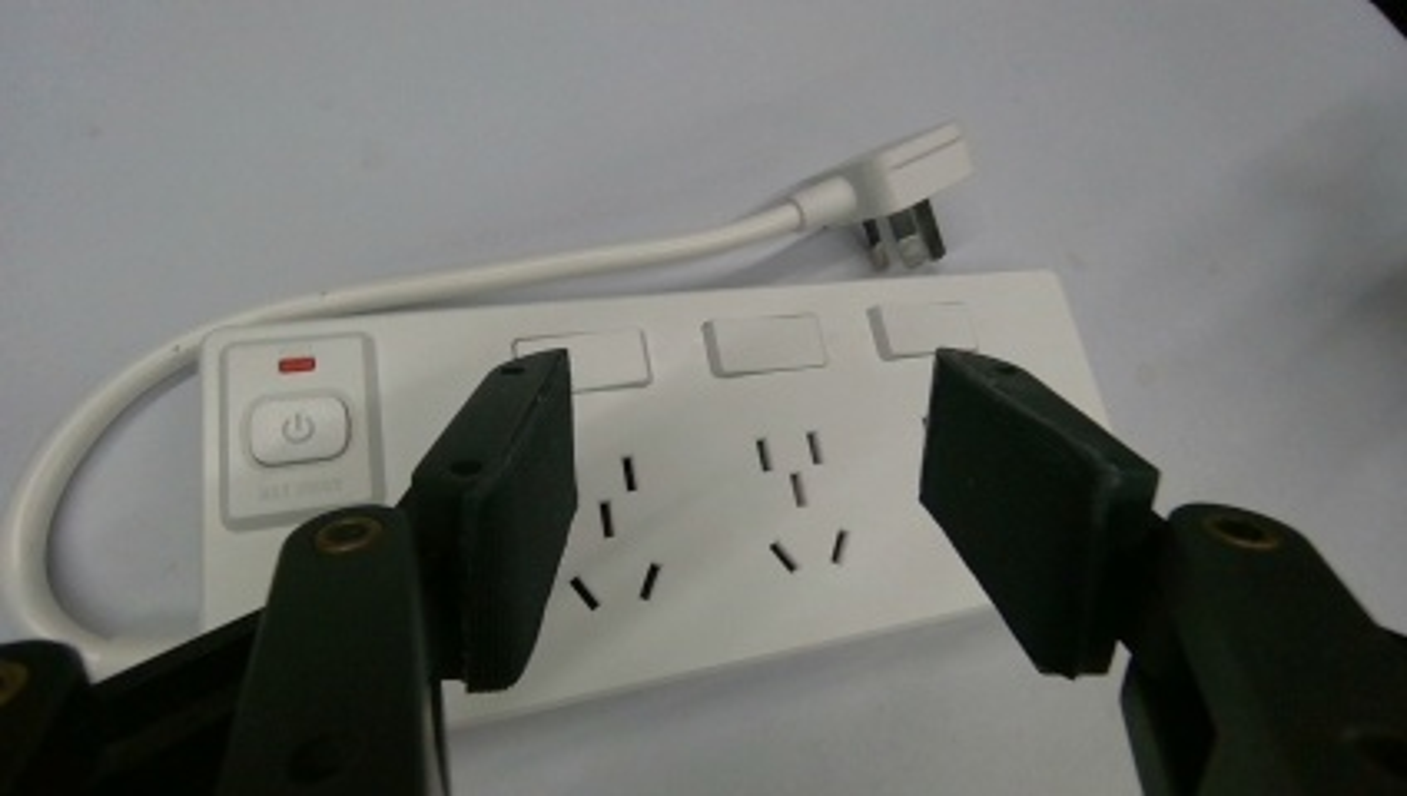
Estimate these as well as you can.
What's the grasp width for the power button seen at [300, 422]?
About 1.8 centimeters
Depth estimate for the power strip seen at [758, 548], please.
About 15.5 centimeters
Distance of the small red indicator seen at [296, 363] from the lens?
About 14.6 centimeters
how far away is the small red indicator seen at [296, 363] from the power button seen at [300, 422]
About 1.3 centimeters
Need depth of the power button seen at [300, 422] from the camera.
About 14.2 centimeters
